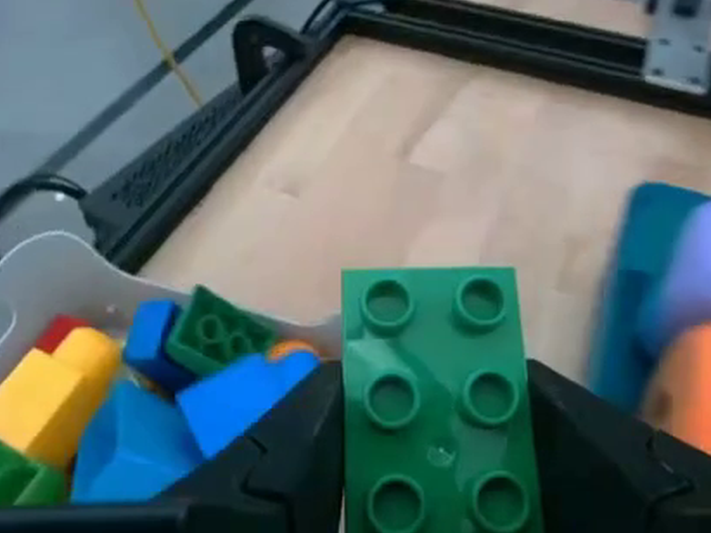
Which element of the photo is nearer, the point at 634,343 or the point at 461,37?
the point at 634,343

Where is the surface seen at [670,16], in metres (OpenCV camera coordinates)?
(0.294, -0.233, 0.515)

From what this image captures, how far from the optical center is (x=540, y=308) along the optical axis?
35.2 cm

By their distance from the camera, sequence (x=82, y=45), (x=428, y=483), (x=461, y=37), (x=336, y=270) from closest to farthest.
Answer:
(x=428, y=483), (x=336, y=270), (x=461, y=37), (x=82, y=45)

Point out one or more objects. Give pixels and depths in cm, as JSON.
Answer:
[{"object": "green brick", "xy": [447, 419], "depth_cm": 9.3}]

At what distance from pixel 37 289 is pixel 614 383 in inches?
11.47

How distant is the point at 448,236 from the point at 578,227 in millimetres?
93

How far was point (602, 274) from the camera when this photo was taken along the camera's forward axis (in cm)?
36.8

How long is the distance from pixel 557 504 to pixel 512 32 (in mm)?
534

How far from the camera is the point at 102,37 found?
223.7 cm

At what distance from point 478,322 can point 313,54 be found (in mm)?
468

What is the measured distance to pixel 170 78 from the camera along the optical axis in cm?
200.9

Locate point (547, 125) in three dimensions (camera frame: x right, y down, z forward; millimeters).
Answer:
(160, -117, 465)

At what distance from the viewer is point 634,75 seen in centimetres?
47.4

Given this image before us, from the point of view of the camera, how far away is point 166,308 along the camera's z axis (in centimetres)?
27.5

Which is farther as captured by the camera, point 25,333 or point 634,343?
point 25,333

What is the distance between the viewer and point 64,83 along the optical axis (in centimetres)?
203.9

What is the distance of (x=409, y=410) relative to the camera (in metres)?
0.094
